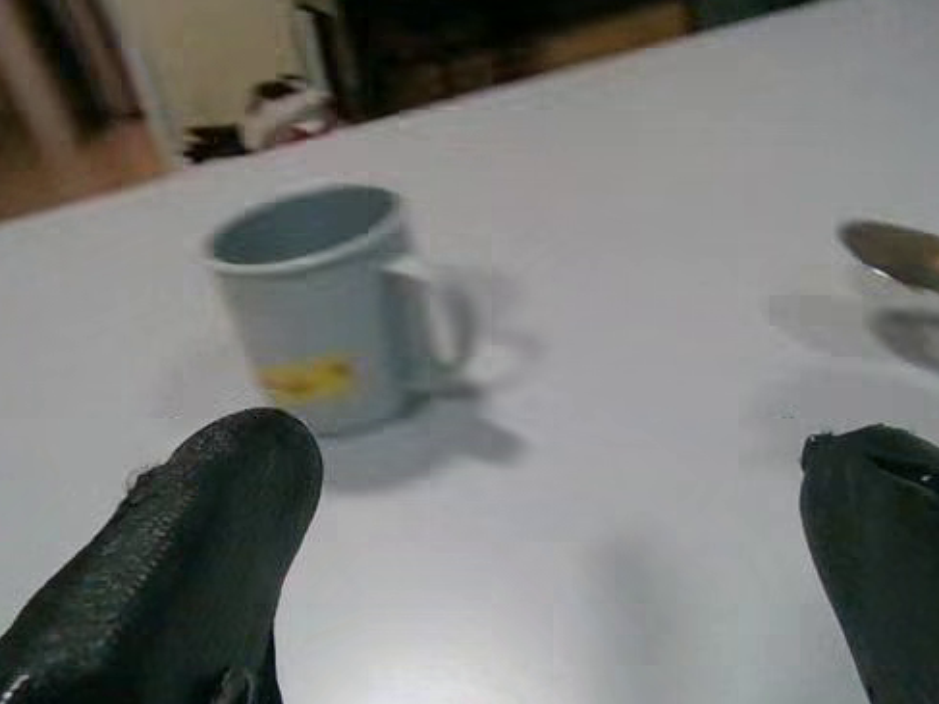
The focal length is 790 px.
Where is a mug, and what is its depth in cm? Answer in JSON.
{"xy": [330, 296], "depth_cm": 28.9}
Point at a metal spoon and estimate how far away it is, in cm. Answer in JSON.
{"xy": [912, 257], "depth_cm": 29.9}
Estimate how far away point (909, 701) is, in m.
0.078
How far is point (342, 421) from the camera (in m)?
0.322
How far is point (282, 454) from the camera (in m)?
0.085
